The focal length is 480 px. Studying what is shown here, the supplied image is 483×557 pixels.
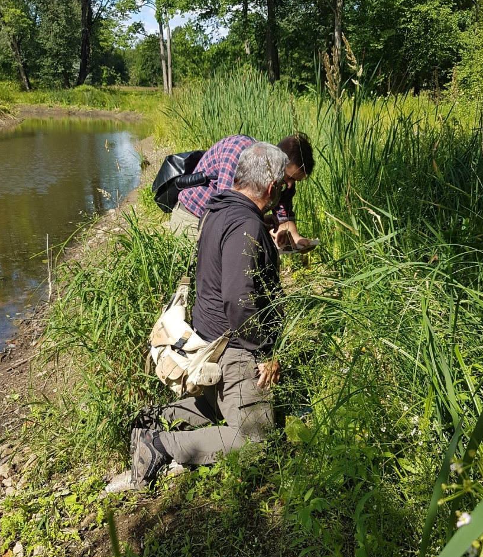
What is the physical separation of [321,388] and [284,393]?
39cm

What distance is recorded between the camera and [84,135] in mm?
18127

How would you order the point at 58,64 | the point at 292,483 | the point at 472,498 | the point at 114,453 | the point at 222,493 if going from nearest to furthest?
the point at 472,498 → the point at 292,483 → the point at 222,493 → the point at 114,453 → the point at 58,64

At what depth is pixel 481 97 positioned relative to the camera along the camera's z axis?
3971 millimetres

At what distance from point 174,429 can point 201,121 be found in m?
4.68

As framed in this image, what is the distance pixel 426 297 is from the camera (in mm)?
1719

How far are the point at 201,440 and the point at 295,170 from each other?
1.70 m

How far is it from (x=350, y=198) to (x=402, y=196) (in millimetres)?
293

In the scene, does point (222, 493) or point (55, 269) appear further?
point (55, 269)

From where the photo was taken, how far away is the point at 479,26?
5.69 meters

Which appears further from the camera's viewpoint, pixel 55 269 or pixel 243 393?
pixel 55 269

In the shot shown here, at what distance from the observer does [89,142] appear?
16088 millimetres

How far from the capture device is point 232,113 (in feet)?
18.4

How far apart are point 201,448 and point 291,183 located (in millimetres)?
1732

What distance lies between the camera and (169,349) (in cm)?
236

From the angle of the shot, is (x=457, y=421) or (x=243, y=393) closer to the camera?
(x=457, y=421)

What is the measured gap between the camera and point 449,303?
1.72 metres

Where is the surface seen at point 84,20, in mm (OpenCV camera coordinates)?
(-11512, -18889, 35372)

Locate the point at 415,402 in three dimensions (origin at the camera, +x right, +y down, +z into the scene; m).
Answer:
(0.59, 0.42, 1.63)

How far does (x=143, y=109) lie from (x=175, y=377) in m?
25.6

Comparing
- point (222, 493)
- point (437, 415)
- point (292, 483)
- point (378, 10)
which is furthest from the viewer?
point (378, 10)

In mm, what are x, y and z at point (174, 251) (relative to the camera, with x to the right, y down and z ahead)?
(-428, -175, 3115)

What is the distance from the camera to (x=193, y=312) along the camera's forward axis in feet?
8.61
